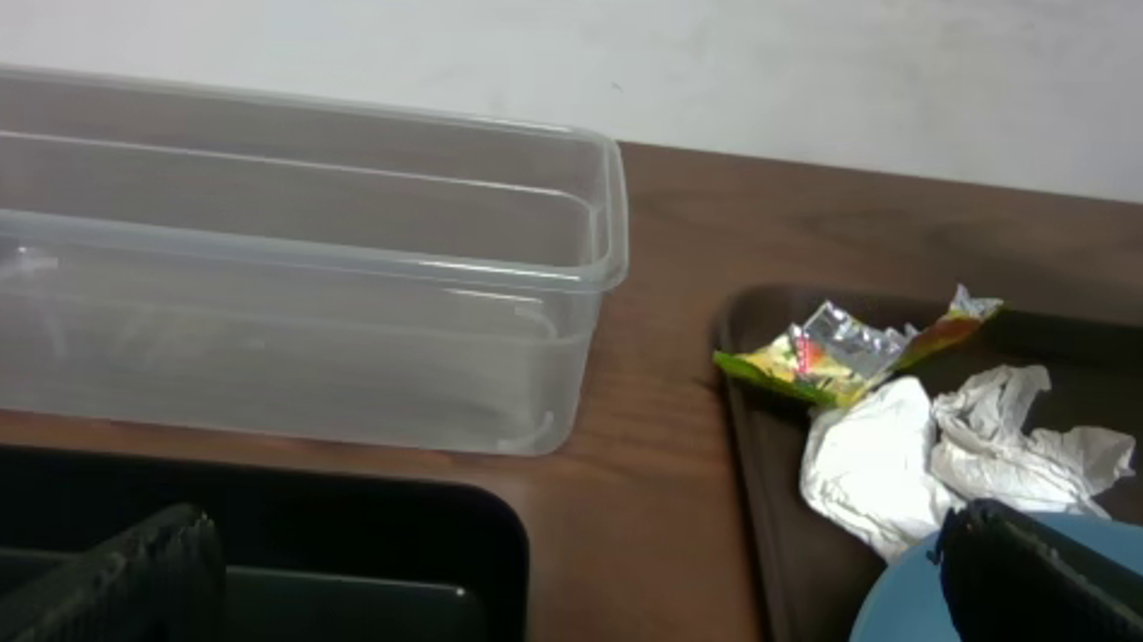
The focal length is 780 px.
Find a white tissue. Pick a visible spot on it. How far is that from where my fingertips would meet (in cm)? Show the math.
Where the fingertips would meet: pixel (569, 545), depth ≈ 9.5 cm
White tissue: pixel (886, 479), depth ≈ 30.6 cm
Forward = object depth − fingertip depth = 30.6 − 9.5 = 21.1 cm
Right of the fingertips ≈ 12.3 cm
Down from the fingertips ≈ 4.9 cm
Distance = √(forward² + right² + down²) = √(21.1² + 12.3² + 4.9²) = 24.9 cm
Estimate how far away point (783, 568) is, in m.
0.289
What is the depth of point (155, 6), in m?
0.569
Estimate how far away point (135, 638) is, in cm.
8.2
